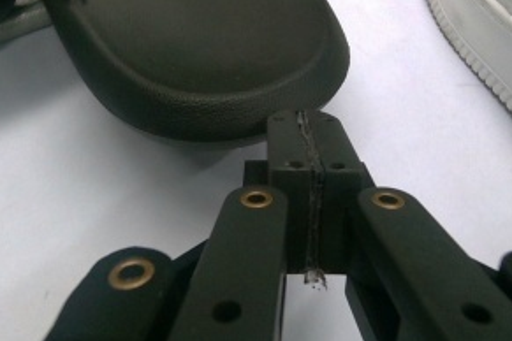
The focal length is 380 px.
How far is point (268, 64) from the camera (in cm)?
11.8
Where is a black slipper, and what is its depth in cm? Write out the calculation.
Position in the image: (196, 21)
Endpoints: (64, 41), (345, 41)
Apparent span = 345 - 64 = 281 px
True span ≈ 9.0 cm
Depth = focal length × true span / apparent span = 380 × 9.0 / 281 = 12.2 cm
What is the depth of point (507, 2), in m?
0.163
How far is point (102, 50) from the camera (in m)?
0.102
